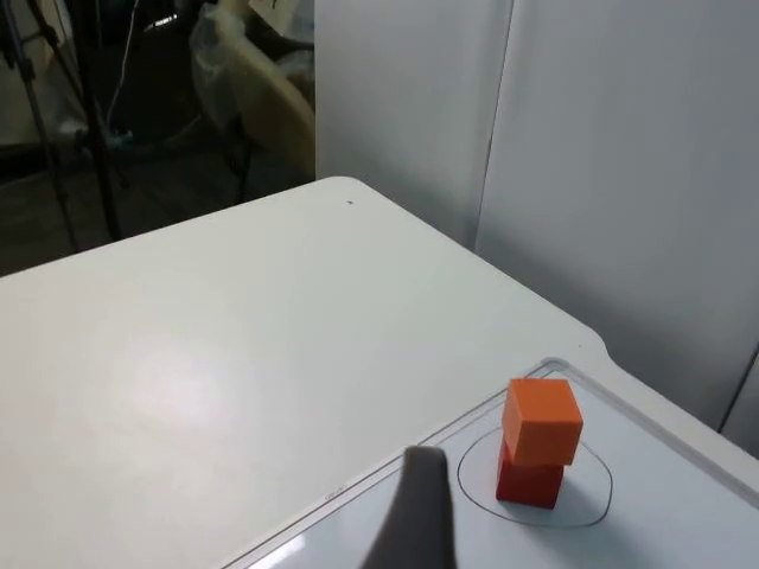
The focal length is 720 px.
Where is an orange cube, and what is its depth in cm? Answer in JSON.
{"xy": [541, 411], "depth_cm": 56.6}
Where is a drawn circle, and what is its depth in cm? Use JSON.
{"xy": [586, 492], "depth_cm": 63.6}
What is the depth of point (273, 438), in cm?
67.0
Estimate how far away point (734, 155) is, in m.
0.68
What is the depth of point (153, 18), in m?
3.33
